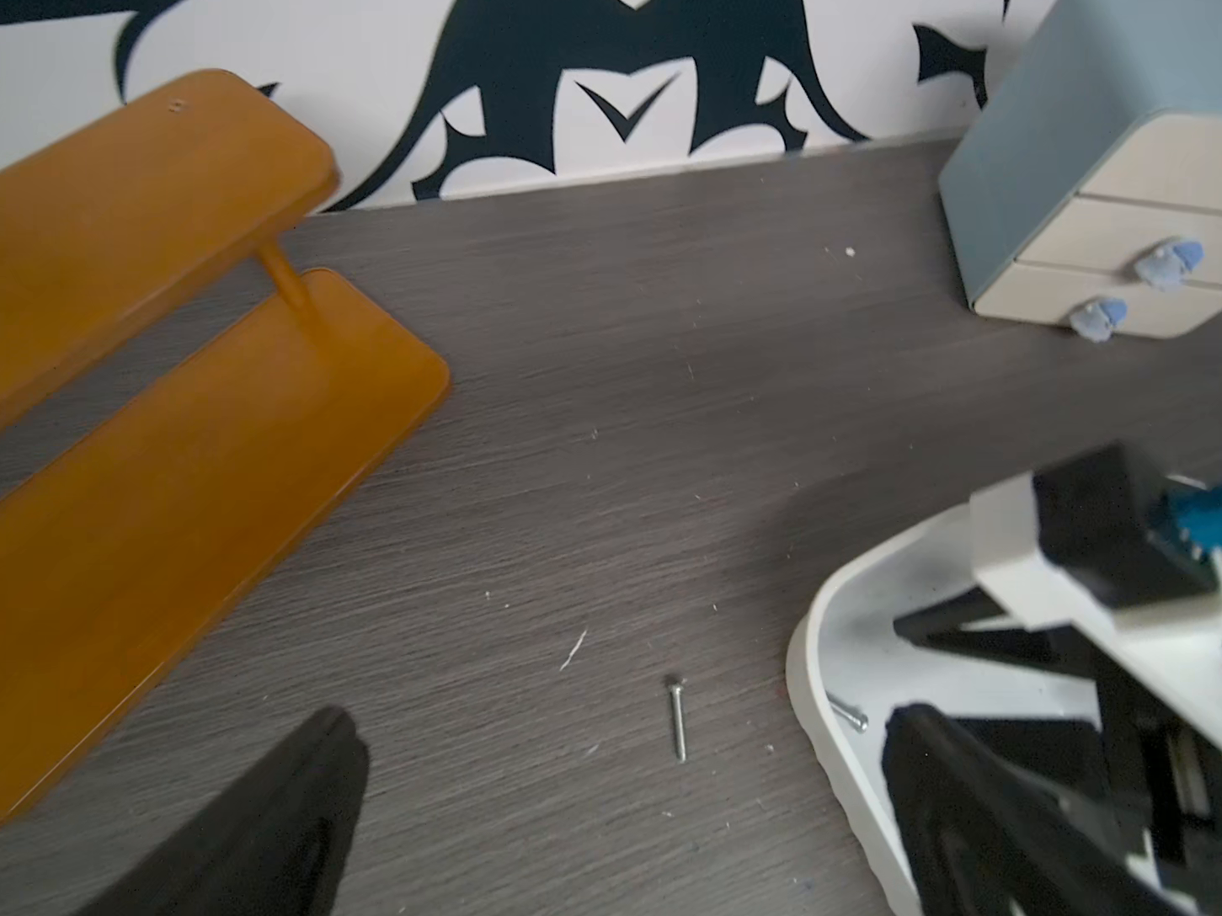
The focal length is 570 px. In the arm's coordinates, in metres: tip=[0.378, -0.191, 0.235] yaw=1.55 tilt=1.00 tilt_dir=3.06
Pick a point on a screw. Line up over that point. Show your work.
Screw: at (675, 683)
Where the gripper would land: (575, 763)
Gap right in the image ≈ 0.052 m
Gap up in the image ≈ 0.035 m
Image right, in the arm's axes = (cos(yaw), sin(yaw)) = (cos(1.55), sin(1.55)) = (0.021, 1.000)
Image up, in the arm's axes = (-sin(yaw), cos(yaw)) = (-1.000, 0.021)
Move = gap right × image right + gap up × image up = 0.052 × (0.021, 1.000) + 0.035 × (-1.000, 0.021) = (-0.034, 0.053) m
New position = tip + move = (0.378, -0.191) + (-0.034, 0.053) = (0.344, -0.138) m
Length of the move = √((-0.034)² + 0.053²) = 0.063 m
Lined up to begin with (within 0.02 m)? 0.063 ≥ 0.02, so no
